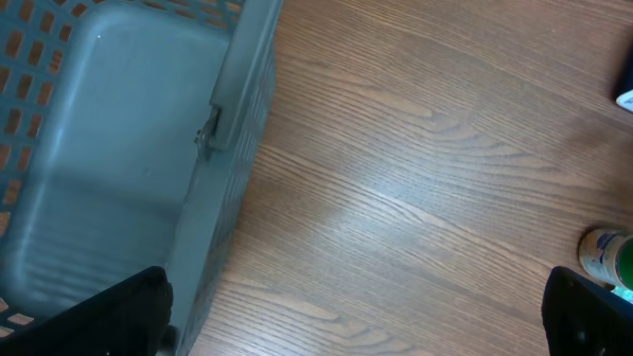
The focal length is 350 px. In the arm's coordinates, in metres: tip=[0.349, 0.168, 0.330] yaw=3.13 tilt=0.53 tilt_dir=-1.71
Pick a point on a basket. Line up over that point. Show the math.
Basket: pixel (138, 66)
Spot straight below the gripper: (320, 210)
Gap right in the picture ≈ -0.218 m
Gap up in the picture ≈ 0.171 m
Picture right, in the arm's axes = (cos(yaw), sin(yaw)) = (cos(3.13), sin(3.13)) = (-1.000, 0.012)
Picture up, in the arm's axes = (-sin(yaw), cos(yaw)) = (-0.012, -1.000)
Move = gap right × picture right + gap up × picture up = -0.218 × (-1.000, 0.012) + 0.171 × (-0.012, -1.000) = (0.216, -0.174) m
Goal = tip + move = (0.349, 0.168) + (0.216, -0.174) = (0.565, -0.006) m
Distance to move = √(0.216² + (-0.174)²) = 0.277 m
Lined up already (within 0.02 m)? 0.277 ≥ 0.02, so no
